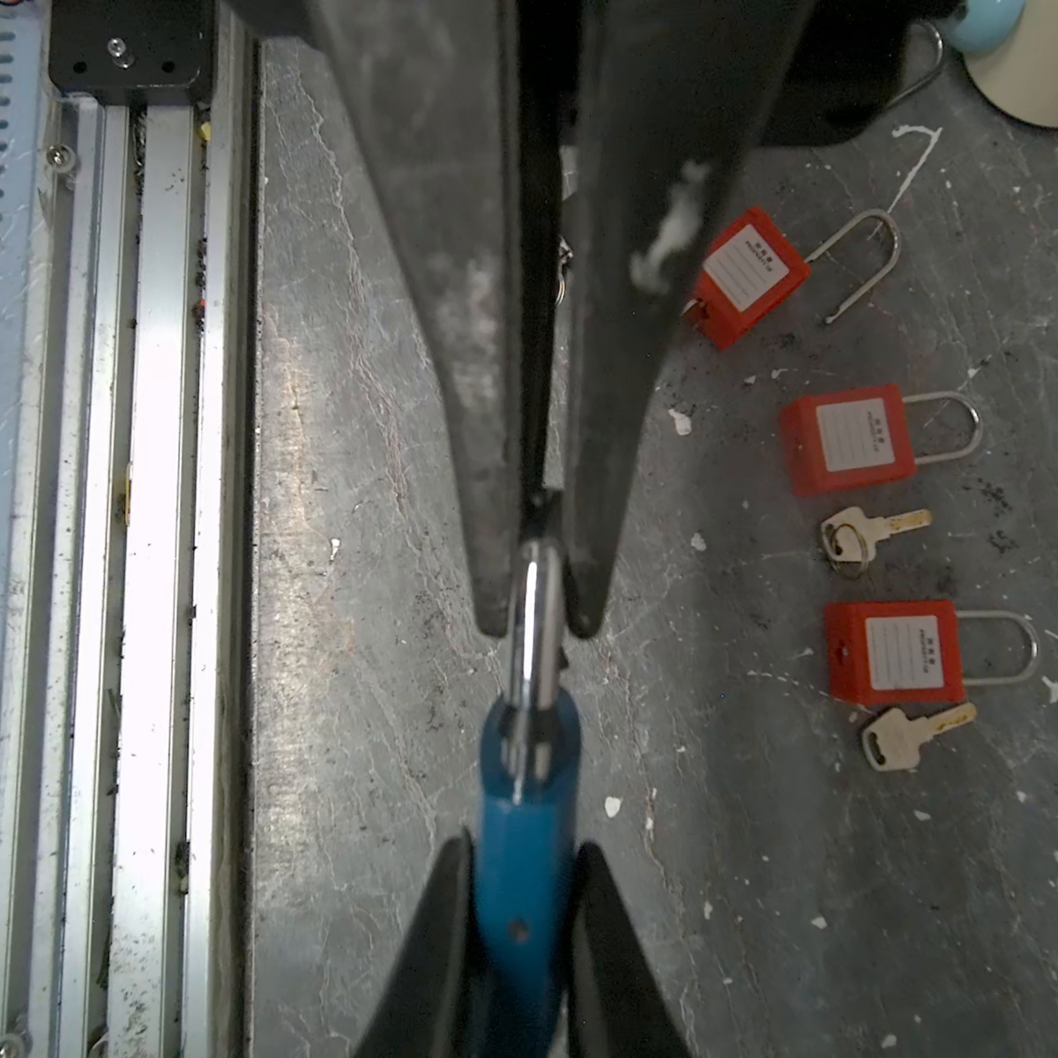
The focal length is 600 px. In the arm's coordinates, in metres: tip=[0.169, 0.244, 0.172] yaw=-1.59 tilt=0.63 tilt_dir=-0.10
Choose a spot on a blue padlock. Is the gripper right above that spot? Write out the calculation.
Blue padlock: pixel (526, 825)
Where the gripper would land: (513, 867)
Error right in the picture ≈ 0.000 m
Error up in the picture ≈ 0.013 m
Picture right, in the arm's axes = (cos(yaw), sin(yaw)) = (cos(-1.59), sin(-1.59)) = (-0.019, -1.000)
Picture up, in the arm's axes = (-sin(yaw), cos(yaw)) = (1.000, -0.019)
Move = error right · picture right + error up · picture up = 0.000 · (-0.019, -1.000) + 0.013 · (1.000, -0.019) = (0.013, 0.000) m
Target = tip + move = (0.169, 0.244) + (0.013, 0.000) = (0.182, 0.244) m
Distance to move = √(0.013² + 0.000²) = 0.013 m
Lined up (within 0.02 m)? 0.013 < 0.02, so yes
